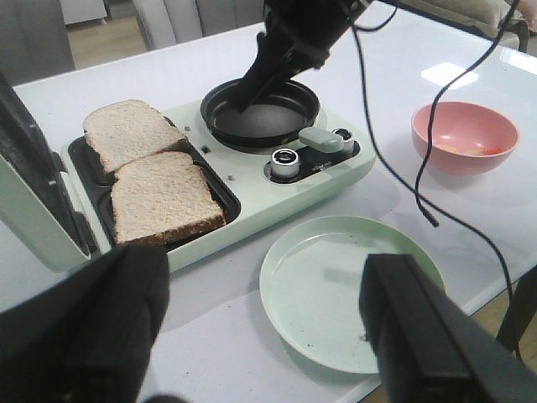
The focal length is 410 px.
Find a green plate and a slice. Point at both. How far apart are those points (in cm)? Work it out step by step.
Green plate: at (310, 279), depth ~ 44.1 cm
Slice: at (163, 203), depth ~ 44.0 cm
Offset in the image plane ~ 17.7 cm
Depth offset = 44.1 - 44.0 = 0.1 cm
Distance = sqrt(offset in the image plane**2 + depth offset**2) = sqrt(17.7**2 + 0.1**2) = 17.7 cm
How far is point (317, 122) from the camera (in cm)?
56.7
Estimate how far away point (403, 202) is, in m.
0.53
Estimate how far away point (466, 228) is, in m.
0.50
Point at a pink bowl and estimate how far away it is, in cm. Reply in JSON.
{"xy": [474, 138], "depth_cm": 59.3}
